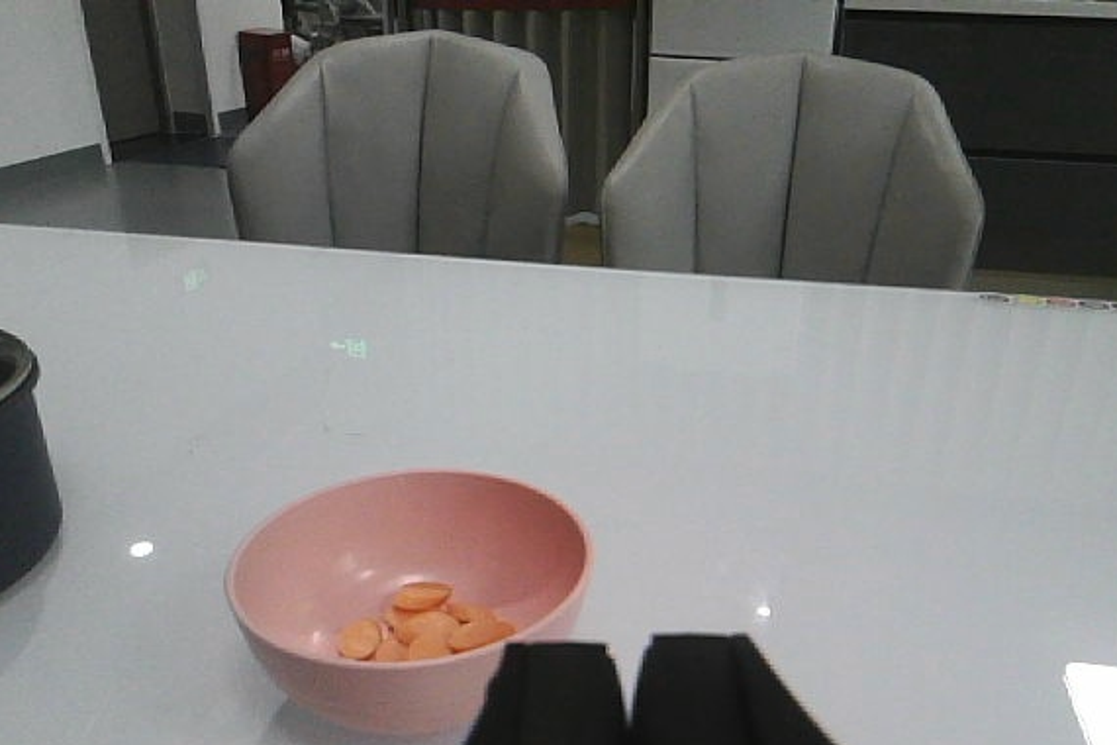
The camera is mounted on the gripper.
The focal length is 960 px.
Operator: Turn this picture through a full turn: is the pot @ (20, 491) then on the right or left of it?
Robot: Left
Operator: From the viewpoint of someone looking back toward the camera, is the bowl @ (326, 563) on their left or right?
Robot: Right
Operator: Scanning sideways across the image, starting from which edge, left or right, would the bowl @ (326, 563) turn up sooner?
Robot: Left
